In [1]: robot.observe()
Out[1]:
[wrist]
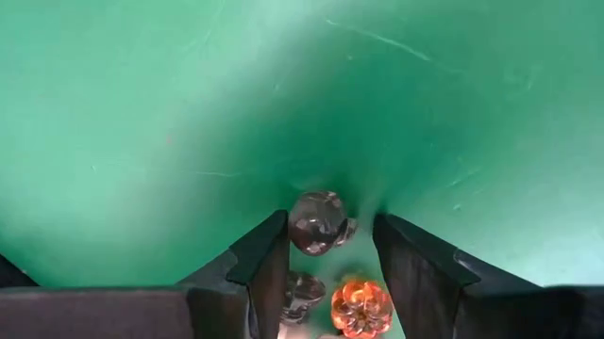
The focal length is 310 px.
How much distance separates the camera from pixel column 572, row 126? 88 mm.
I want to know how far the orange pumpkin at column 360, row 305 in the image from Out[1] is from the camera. 112 mm.
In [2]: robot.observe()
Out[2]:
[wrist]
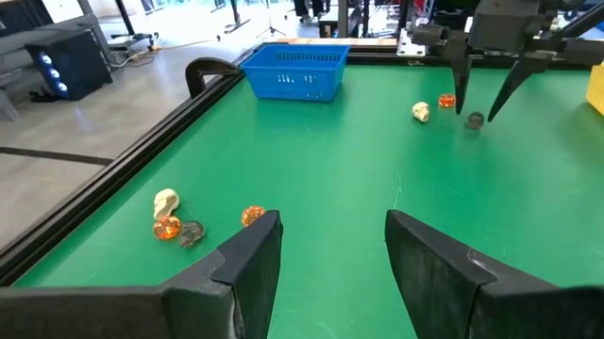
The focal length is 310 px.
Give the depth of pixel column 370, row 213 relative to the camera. 282 mm.
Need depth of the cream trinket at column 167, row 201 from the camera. 296 mm.
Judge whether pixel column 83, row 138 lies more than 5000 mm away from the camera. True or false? False.
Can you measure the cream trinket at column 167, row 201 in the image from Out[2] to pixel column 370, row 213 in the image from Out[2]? 194 mm.
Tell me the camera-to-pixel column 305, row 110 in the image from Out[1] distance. 90 mm.
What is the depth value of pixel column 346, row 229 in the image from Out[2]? 269 mm.
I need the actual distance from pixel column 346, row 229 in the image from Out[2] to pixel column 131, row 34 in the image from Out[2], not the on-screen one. 4407 mm.
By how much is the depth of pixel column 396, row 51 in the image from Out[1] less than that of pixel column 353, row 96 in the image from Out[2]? 400 mm.
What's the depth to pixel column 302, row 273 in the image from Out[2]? 233 mm.
